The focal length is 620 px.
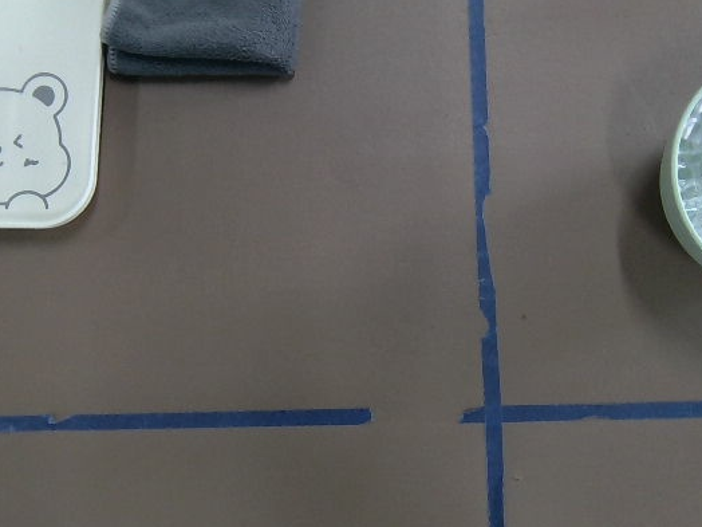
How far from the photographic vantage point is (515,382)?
37.1 cm

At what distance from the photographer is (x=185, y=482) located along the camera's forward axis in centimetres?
37.0

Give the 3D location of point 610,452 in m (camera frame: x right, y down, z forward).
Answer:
(0.152, 0.111, 0.364)

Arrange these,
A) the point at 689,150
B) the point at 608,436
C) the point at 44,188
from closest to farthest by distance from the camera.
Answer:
1. the point at 689,150
2. the point at 608,436
3. the point at 44,188

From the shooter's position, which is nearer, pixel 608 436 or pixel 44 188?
pixel 608 436

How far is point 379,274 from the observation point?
381mm

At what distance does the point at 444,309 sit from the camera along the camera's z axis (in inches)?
14.85

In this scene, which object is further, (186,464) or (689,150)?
(186,464)

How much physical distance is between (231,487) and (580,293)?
240 mm

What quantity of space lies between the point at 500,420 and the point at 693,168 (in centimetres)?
17.7

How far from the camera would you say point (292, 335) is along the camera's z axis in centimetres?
37.8

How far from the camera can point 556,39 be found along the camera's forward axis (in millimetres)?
394

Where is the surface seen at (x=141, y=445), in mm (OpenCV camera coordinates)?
(-128, 111, 373)

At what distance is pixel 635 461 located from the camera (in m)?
0.363

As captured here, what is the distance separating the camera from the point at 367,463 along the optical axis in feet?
1.208

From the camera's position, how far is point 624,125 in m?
0.386

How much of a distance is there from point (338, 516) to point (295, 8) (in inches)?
12.29

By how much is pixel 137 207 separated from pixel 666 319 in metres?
0.331

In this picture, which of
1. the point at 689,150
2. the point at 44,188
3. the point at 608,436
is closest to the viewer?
the point at 689,150

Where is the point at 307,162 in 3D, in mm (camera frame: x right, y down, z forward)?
(-27, -63, 391)

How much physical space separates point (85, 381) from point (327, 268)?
0.166 metres

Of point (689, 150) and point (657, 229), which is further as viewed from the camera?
point (657, 229)

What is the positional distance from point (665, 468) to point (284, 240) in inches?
10.30
